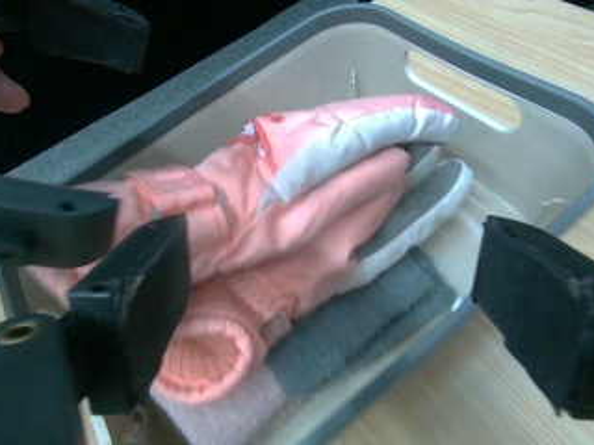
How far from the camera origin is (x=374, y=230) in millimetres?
194

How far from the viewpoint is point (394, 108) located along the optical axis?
185 mm

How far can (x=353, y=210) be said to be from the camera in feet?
0.60

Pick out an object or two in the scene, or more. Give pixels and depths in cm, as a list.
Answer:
- slot handle [461, 88]: 24.4 cm
- pink gloves [299, 195]: 16.9 cm

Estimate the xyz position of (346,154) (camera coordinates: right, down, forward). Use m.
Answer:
(0.021, -0.029, 0.174)

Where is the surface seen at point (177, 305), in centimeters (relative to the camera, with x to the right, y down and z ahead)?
(-2.6, 1.8, 8.7)

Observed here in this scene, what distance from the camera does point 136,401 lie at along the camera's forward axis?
69 mm

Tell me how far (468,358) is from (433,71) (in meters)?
0.17

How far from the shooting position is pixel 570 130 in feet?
0.62

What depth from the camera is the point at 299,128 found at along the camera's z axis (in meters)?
0.18

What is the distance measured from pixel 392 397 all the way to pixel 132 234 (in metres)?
0.18

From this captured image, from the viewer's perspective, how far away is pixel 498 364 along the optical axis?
0.697 ft

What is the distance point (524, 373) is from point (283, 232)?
0.492ft

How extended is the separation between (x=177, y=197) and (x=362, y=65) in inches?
7.84

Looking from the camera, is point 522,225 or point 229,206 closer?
point 522,225

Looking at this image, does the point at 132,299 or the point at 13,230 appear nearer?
the point at 132,299

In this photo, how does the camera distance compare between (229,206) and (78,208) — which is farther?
(229,206)

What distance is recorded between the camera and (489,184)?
0.26m
